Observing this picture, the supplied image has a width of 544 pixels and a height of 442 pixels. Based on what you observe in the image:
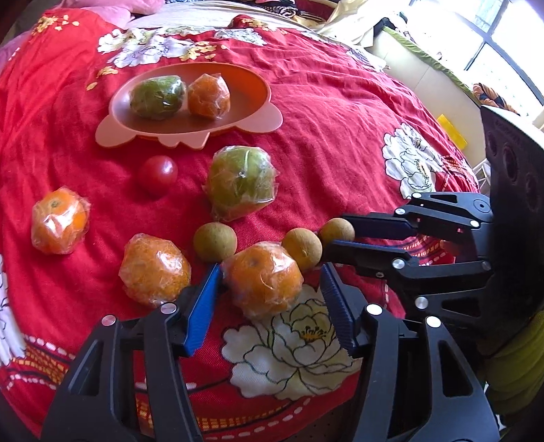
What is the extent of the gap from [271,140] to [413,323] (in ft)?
0.54

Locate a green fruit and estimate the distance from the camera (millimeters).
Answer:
(157,97), 140 millimeters

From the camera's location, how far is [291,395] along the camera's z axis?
9.5 cm

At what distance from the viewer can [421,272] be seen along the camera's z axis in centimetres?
9.3

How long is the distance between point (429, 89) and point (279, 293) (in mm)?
1879

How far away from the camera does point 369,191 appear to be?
0.566 feet

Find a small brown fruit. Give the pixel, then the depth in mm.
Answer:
[336,231], 137 mm

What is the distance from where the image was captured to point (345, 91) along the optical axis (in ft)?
0.92

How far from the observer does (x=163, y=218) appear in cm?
12.4

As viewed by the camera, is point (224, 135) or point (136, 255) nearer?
point (136, 255)

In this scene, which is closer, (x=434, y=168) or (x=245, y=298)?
(x=245, y=298)

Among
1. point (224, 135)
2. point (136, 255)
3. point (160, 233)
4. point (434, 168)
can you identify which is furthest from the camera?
point (434, 168)

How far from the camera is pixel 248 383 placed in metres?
0.09

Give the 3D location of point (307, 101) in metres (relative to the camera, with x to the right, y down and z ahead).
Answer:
(0.039, -0.131, 0.206)

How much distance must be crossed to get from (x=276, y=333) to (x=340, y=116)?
214 mm

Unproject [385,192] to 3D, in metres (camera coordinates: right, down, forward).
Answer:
(0.108, -0.026, 0.182)

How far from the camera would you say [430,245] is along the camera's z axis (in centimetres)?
17.7

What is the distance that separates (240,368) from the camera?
0.311 ft

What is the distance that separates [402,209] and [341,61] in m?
0.39

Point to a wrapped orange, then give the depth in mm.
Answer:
(265, 277), 99 mm

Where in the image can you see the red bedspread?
(339,133)
